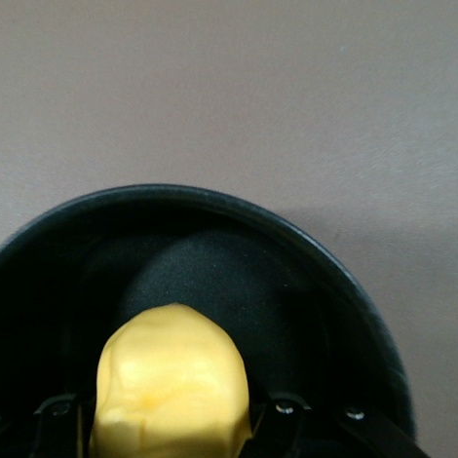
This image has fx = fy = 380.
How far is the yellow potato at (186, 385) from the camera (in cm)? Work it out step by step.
True span: about 4.8 cm
Edge pixels: (96, 385), (248, 385)
Apparent span = 248 - 96 = 152 px
Distance from the camera = focal length * true span / apparent span = 380 * 4.8 / 152 = 12.0 cm
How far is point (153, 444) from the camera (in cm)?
10.7
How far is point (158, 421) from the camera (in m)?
0.108
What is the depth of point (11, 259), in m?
0.136
